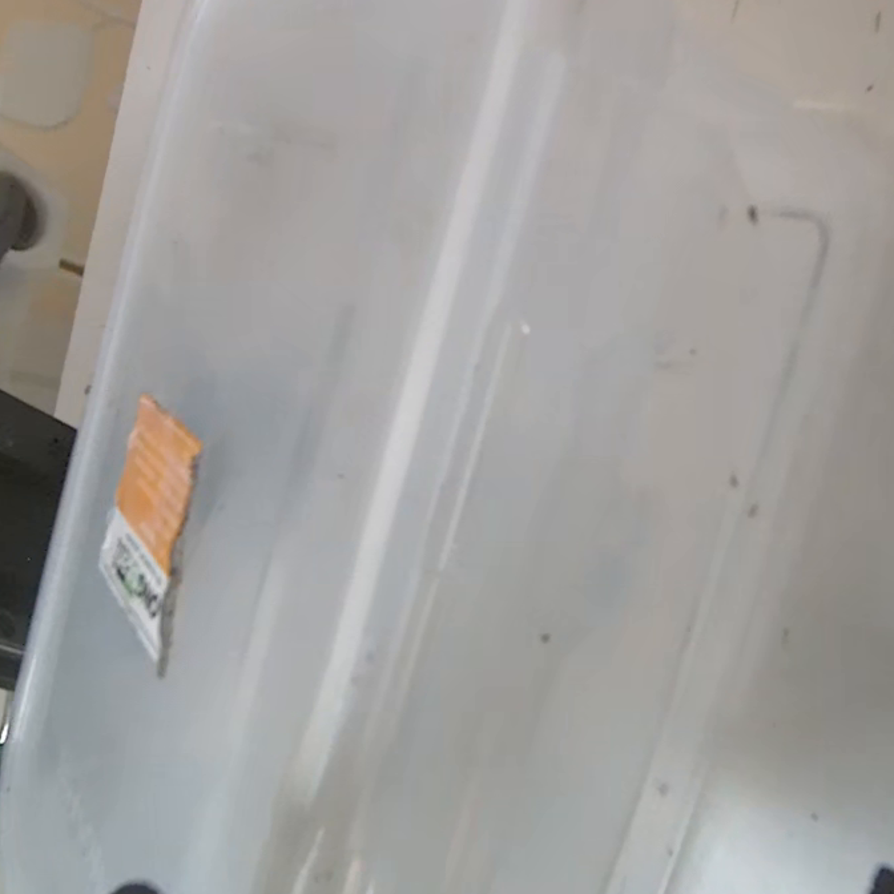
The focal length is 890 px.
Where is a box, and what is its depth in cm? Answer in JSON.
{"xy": [382, 479], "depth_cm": 9.8}
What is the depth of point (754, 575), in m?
0.146
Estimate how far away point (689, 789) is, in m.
0.149
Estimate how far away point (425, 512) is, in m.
0.098
